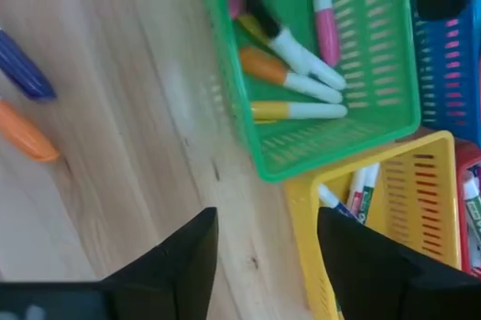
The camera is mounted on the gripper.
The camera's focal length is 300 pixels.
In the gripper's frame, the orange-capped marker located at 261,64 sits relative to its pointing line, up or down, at five centimetres up.
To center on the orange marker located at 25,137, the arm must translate left.
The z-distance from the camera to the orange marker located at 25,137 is fifteen centimetres.
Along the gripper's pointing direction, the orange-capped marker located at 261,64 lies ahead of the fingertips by eleven centimetres.
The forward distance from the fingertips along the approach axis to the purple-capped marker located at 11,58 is six centimetres.
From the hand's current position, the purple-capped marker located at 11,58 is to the left.
